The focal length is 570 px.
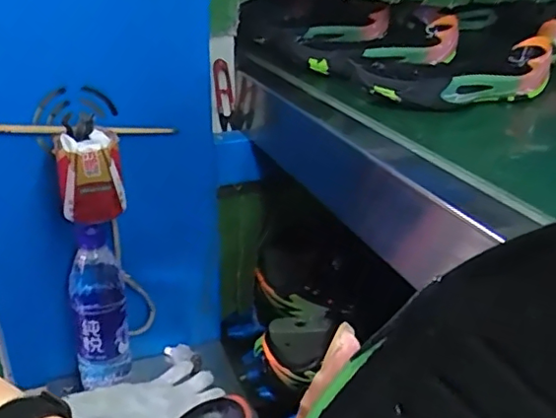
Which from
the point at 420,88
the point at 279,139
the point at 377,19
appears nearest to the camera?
the point at 420,88

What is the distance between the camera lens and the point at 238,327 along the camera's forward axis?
2.941 ft

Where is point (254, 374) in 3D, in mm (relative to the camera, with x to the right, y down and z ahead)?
(-32, 231, 795)

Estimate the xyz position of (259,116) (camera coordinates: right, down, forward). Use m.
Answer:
(-0.022, -0.113, 0.695)

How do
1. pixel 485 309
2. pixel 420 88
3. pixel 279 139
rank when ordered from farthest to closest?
pixel 279 139 → pixel 420 88 → pixel 485 309

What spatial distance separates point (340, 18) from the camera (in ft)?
2.616

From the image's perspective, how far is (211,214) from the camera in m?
0.773

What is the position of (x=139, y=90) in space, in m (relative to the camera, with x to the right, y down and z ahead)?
(-0.182, -0.156, 0.746)

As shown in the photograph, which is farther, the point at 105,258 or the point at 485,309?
the point at 105,258

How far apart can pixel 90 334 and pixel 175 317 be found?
152 millimetres

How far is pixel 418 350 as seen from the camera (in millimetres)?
191

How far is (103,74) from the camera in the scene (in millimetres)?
767

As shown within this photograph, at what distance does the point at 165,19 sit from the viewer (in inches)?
27.61

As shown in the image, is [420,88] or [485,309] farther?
[420,88]

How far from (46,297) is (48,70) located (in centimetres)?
32.1

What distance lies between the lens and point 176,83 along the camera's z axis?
71.9 cm

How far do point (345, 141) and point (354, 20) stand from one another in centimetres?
41.1

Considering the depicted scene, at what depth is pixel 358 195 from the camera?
48.4cm

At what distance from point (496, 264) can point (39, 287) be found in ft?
2.024

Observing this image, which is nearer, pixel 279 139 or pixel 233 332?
pixel 279 139

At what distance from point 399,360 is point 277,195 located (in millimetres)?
645

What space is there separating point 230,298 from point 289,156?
33.7 cm

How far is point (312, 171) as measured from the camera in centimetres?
55.6
